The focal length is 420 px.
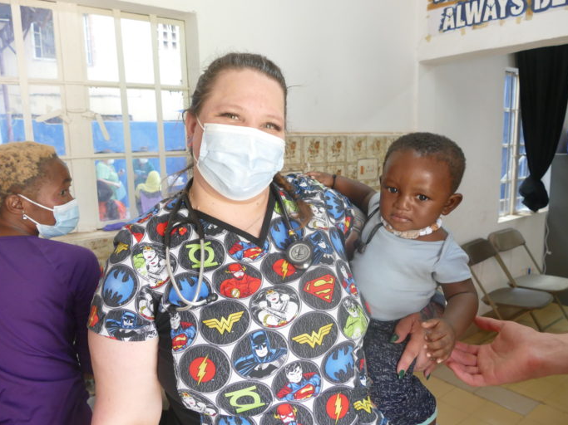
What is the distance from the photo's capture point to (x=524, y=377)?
124 centimetres

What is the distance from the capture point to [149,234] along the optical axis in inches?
38.3

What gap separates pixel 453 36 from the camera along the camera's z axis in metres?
3.03

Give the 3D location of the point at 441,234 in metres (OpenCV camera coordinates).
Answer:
(0.48, 0.07, 1.30)

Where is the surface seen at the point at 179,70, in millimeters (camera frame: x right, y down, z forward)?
(-573, -777, 2338)

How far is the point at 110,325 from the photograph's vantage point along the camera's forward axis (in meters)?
0.90

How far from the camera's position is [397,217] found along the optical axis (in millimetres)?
1251

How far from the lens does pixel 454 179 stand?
4.26ft

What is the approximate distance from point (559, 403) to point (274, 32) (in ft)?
11.0

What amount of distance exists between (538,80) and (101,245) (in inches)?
185

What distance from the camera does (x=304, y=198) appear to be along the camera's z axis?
1186 millimetres

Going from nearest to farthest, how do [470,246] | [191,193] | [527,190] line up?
1. [191,193]
2. [470,246]
3. [527,190]

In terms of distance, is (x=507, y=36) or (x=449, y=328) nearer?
(x=449, y=328)

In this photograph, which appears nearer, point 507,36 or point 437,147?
point 437,147

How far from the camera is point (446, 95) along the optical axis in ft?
11.9

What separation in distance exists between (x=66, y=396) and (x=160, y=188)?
3.75ft

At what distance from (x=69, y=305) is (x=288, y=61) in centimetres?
176

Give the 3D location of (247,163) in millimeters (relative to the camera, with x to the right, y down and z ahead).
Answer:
(-92, -124, 1070)

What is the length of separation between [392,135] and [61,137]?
86.3 inches

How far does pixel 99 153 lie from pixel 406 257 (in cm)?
164

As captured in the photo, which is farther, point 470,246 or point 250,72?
point 470,246

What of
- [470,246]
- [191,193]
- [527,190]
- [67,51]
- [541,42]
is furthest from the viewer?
[527,190]

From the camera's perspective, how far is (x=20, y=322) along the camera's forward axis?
1.43 meters
